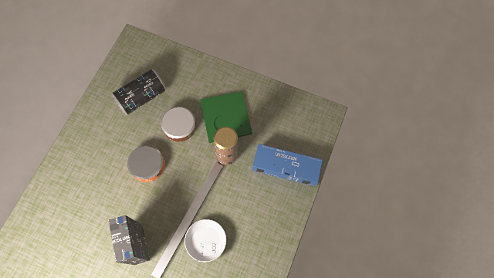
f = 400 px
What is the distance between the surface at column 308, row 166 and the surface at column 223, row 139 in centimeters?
22.3 centimetres

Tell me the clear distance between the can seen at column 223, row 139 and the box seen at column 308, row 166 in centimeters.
4.4 centimetres

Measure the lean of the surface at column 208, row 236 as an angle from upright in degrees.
90°

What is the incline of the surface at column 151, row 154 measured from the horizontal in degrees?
0°

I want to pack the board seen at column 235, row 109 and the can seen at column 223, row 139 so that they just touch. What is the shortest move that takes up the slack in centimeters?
1.5 centimetres

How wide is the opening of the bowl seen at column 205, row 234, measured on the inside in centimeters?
9.1 centimetres

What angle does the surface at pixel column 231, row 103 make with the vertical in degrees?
90°

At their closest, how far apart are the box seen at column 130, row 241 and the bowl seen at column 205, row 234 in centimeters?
8.6 centimetres

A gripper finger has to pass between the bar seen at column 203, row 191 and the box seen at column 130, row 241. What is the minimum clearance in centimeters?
2.0 centimetres

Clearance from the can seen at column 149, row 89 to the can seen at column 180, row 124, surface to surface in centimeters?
5.1 centimetres

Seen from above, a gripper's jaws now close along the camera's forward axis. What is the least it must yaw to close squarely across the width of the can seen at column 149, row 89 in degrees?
37°

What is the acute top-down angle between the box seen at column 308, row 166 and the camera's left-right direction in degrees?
14°

